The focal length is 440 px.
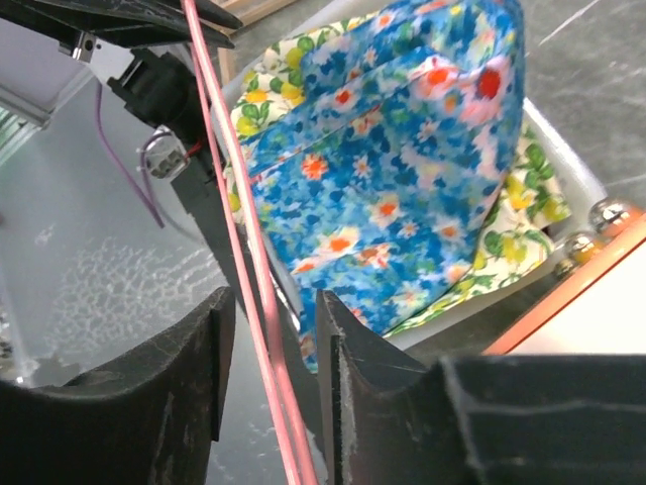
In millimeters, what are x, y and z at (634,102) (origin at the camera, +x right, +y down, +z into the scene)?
(308, -139, 452)

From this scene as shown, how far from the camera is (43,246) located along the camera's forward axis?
2.284ft

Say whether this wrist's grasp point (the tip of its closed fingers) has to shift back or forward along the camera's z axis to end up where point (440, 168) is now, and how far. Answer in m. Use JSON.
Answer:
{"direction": "forward", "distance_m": 0.200}

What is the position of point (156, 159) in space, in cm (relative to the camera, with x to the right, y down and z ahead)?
(-25.1, -12.6, 64.3)

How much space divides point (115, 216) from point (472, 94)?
0.547m

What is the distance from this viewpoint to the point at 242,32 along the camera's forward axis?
657mm

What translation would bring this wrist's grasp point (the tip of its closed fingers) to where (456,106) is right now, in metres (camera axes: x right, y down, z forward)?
(0.113, -0.117, 0.177)

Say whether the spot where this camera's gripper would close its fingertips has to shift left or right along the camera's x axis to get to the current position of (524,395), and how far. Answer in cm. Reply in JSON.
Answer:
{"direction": "right", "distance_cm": 3.1}

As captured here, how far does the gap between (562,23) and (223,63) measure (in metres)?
0.430

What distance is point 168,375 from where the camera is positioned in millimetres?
72

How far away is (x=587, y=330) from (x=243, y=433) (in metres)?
0.406

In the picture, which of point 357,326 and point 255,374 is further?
point 255,374

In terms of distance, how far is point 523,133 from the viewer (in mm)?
373

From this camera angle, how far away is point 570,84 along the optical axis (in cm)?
47.6

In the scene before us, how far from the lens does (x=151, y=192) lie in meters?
0.640

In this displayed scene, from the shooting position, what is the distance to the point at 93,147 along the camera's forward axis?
711 mm

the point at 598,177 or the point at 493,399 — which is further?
the point at 598,177

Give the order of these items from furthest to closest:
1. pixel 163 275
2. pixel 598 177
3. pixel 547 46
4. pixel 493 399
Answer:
pixel 163 275 → pixel 547 46 → pixel 598 177 → pixel 493 399

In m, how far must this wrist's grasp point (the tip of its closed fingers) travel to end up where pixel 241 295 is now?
0.407

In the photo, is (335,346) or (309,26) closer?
(335,346)

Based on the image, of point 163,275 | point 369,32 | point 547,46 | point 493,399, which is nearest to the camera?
point 493,399

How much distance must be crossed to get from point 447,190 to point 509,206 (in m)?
0.047

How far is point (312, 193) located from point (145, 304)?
32.8 centimetres

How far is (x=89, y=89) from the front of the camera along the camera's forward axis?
0.753m

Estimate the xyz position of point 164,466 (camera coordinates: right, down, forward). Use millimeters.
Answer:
(-24, 33, 63)

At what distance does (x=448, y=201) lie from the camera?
35.7cm
